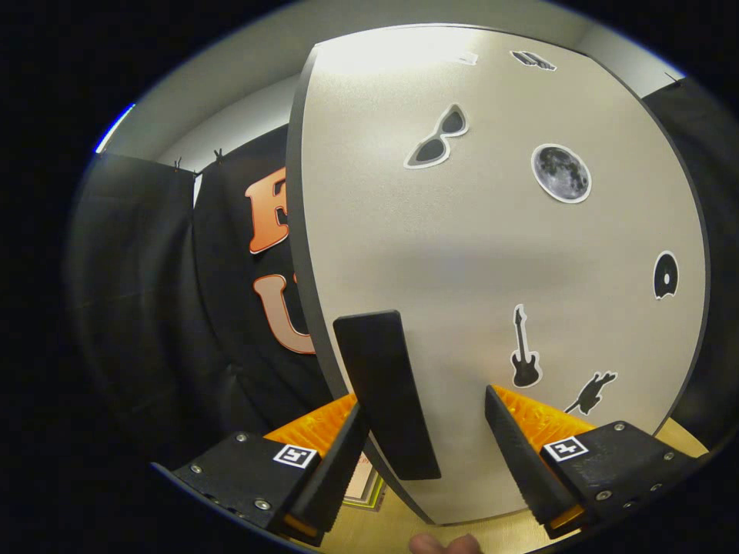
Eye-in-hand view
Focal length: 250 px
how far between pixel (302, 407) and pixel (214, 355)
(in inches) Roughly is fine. approx 15 in
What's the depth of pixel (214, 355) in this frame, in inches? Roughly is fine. Somewhere near 30 in.
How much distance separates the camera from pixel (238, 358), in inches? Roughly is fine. 31 in.
